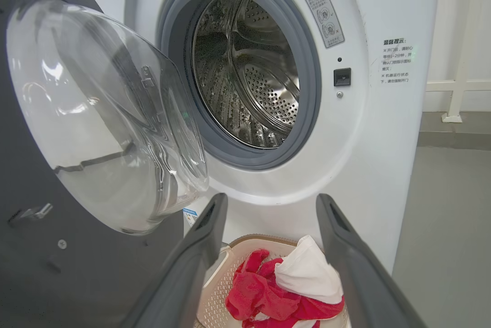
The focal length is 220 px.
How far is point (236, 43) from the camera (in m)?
0.749
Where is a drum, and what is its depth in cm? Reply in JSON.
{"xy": [251, 82], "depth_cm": 81.4}
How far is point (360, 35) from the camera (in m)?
0.264
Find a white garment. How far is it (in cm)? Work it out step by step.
Position in the image: (308, 274)
Endpoints: (289, 254), (324, 302)
Size in pixels = sqrt((324 - 289)^2 + (302 - 254)^2) = 59 px
Physical size: about 11.7 cm
Distance from the camera = focal length * physical size / size in pixels = 220 * 11.7 / 59 = 43.6 cm
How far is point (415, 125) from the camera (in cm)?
27.8
